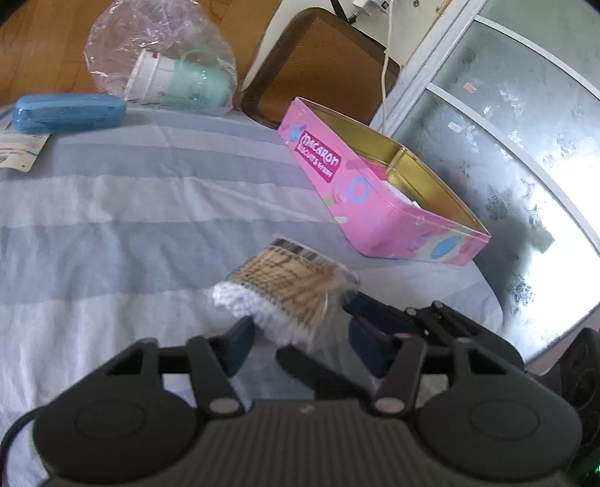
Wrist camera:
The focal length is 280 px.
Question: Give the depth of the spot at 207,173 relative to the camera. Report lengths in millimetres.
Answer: around 252 millimetres

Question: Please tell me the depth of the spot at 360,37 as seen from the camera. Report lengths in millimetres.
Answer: around 464 millimetres

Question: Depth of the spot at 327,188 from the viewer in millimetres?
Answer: around 321 millimetres

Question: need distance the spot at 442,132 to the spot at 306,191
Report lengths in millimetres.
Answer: around 488 millimetres

